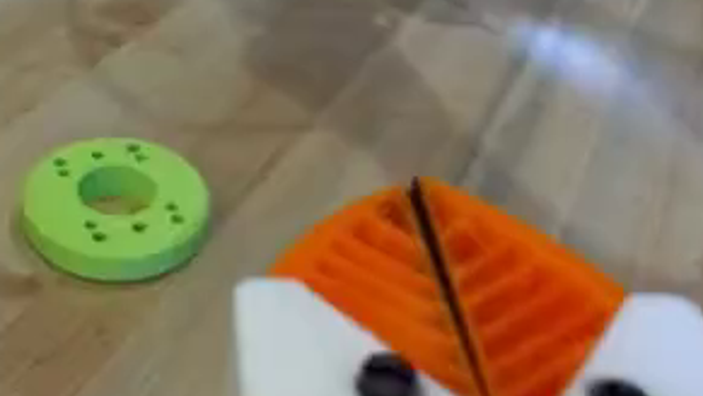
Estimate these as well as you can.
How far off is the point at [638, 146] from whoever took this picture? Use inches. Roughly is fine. 22 inches
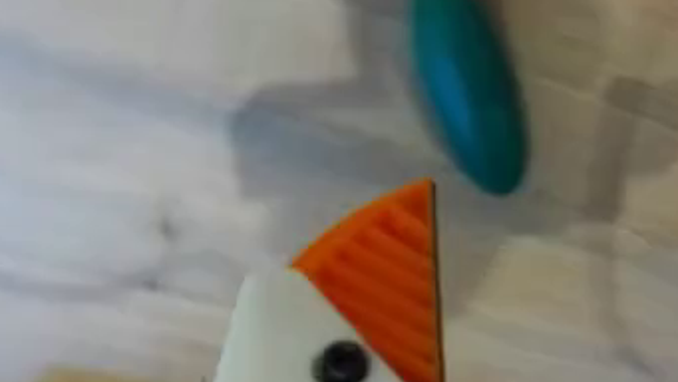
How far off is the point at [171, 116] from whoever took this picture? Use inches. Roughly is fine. 11 inches
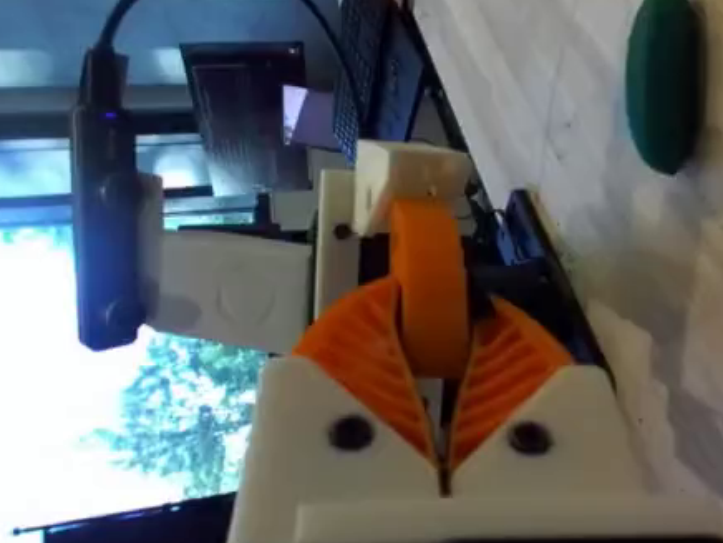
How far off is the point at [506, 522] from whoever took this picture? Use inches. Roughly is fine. 4 inches
